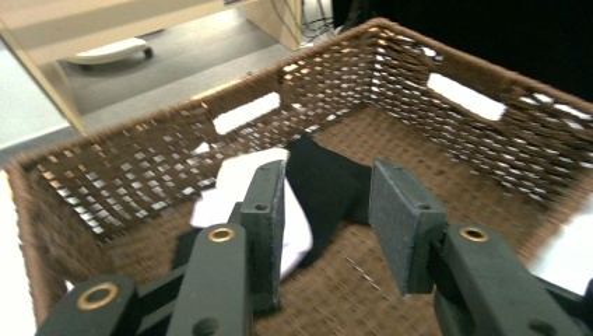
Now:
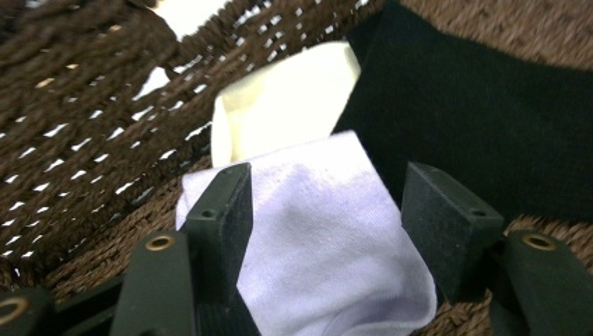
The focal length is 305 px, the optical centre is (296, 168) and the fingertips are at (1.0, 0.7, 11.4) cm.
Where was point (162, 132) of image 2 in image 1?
[194, 173]
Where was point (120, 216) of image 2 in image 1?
[149, 220]
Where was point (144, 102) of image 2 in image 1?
[194, 155]
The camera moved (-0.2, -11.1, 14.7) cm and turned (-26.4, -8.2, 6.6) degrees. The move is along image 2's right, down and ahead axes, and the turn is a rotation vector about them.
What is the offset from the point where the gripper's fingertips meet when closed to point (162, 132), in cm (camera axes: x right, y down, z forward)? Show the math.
In image 1: (194, 173)
Lens distortion: small
Corrected for the turn = (194, 173) rotated by (26.4, 8.2, -6.6) degrees = (227, 36)
Disparity in y = 36 - 132 = -96 px
Pixels from centre = 36 - 168 = -132 px
Depth = (focal length * move down - pixels from centre * move ahead) / disparity = (305 * (-11.1) - (-132) * 14.7) / (-96) = (-3385.5 - (-1940.4)) / (-96) = -1445.1 / (-96) = 15.1 cm
Right of the camera = (x - centre x) * depth / focal length = (162 - 296) * 15.1 / 305 = -6.6 cm
Down from the camera = (y - centre y) * depth / focal length = (132 - 168) * 15.1 / 305 = -1.8 cm
From the fingertips = (right, down, depth) - fingertips = (-6.6, -1.8, 15.1) - (1.0, 0.7, 11.4) = (-7.6, -2.5, 3.7) cm
Between the fingers? no
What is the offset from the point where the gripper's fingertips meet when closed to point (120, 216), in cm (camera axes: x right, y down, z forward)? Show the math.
In image 1: (149, 220)
Lens distortion: small
Corrected for the turn = (149, 220) rotated by (26.4, 8.2, -6.6) degrees = (197, 91)
Disparity in y = 91 - 216 = -125 px
Pixels from centre = 91 - 168 = -77 px
Depth = (focal length * move down - pixels from centre * move ahead) / disparity = (305 * (-11.1) - (-77) * 14.7) / (-125) = (-3385.5 - (-1131.9)) / (-125) = -2253.6 / (-125) = 18.0 cm
Right of the camera ~ -10.5 cm
Down from the camera ~ 2.9 cm
From the fingertips = (right, down, depth) - fingertips = (-10.5, 2.9, 18.0) - (1.0, 0.7, 11.4) = (-11.5, 2.2, 6.6) cm
Between the fingers? no
